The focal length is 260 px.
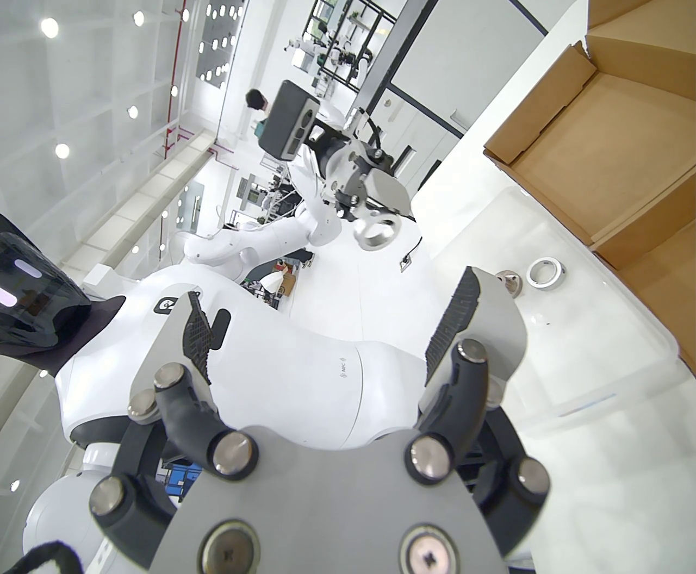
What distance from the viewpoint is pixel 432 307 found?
164.2cm

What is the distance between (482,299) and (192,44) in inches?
241.51

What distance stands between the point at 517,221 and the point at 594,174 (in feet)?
0.414

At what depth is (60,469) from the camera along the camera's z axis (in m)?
4.050

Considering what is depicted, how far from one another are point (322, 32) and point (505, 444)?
214.81 inches

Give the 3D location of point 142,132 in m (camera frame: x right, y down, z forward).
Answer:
(-3.331, -2.554, 4.452)

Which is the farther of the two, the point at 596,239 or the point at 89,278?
the point at 89,278

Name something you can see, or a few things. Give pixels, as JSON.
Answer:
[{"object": "white ring", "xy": [546, 271]}, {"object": "tray", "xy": [613, 399]}]

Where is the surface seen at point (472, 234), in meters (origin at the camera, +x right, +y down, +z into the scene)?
(0.300, -0.093, 0.548)

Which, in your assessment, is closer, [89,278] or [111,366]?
[111,366]

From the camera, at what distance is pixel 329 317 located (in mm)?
3381

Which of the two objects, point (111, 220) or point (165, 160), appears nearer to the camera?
point (111, 220)

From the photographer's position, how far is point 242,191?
529.5 centimetres

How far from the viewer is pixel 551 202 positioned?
1.292ft

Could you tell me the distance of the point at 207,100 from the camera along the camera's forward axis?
470.8cm

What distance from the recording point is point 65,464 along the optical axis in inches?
161.08

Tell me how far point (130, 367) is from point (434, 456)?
39.1cm

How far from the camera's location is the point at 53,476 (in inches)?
154.16
